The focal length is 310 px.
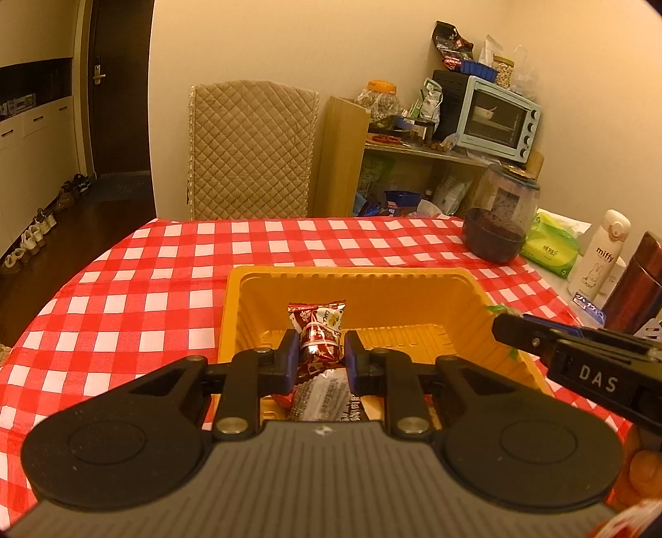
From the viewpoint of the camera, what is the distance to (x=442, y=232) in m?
0.56

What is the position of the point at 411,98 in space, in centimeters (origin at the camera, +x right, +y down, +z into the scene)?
(39.3, -72.1, 119.5)

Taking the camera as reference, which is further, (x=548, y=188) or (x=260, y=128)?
(x=548, y=188)

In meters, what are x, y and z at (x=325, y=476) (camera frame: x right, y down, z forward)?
(0.000, 0.039, 0.046)

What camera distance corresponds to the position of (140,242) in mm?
412

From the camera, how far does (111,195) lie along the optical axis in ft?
6.99

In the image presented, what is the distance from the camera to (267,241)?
0.46 metres

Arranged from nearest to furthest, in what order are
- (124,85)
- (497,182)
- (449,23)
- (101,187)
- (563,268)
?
(497,182) < (563,268) < (449,23) < (124,85) < (101,187)

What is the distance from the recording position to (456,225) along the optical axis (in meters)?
0.60

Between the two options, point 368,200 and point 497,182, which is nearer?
point 497,182

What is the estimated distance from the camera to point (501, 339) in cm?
17.3

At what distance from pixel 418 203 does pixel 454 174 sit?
0.22 m

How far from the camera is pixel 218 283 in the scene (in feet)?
1.19

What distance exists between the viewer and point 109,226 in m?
1.76

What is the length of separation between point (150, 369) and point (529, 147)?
152.8cm

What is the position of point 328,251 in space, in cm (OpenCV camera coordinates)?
(0.8, -1.5, 46.0)

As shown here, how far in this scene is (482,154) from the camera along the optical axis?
1095 mm

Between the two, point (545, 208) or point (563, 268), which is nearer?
point (563, 268)

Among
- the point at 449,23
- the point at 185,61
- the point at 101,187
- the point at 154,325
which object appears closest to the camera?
the point at 154,325

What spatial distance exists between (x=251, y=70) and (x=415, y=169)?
0.85m

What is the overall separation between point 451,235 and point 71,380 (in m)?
0.63

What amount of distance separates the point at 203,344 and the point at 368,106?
1.04m

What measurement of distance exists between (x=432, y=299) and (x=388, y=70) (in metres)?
1.15
